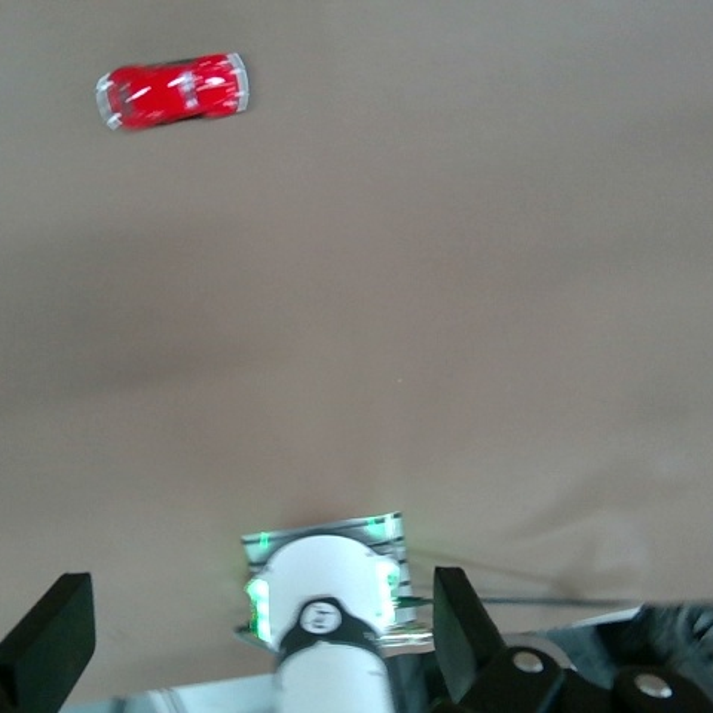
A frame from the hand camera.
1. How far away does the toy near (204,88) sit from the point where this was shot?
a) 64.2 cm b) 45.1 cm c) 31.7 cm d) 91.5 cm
b) 45.1 cm
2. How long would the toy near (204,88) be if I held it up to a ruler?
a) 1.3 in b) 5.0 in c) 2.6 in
b) 5.0 in
